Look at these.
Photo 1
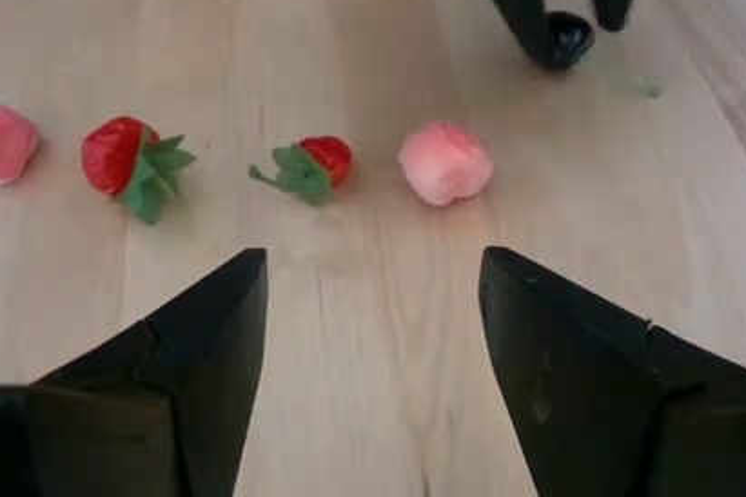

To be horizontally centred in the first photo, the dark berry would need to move left.
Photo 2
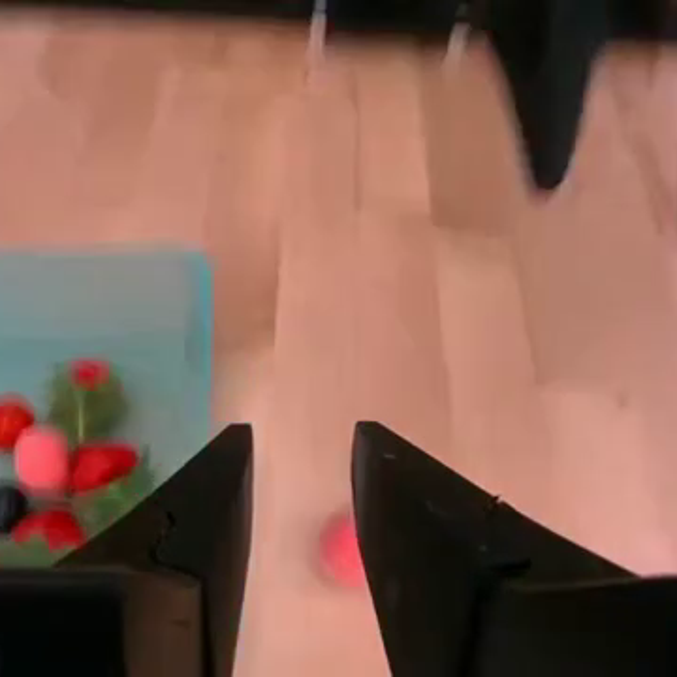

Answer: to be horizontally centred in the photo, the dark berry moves right.
